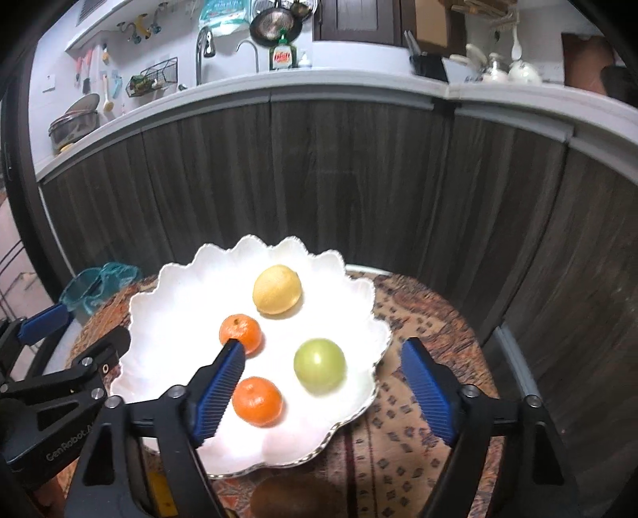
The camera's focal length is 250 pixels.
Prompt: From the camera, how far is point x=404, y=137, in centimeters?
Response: 51.5 cm.

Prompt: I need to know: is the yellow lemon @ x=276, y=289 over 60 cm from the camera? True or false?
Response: False.

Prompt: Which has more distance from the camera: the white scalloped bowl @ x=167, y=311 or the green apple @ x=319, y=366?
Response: The white scalloped bowl.

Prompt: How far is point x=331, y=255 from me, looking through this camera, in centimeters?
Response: 29.0 cm.

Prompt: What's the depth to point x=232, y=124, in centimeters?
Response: 49.8 cm.

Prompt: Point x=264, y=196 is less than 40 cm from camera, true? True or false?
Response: False.

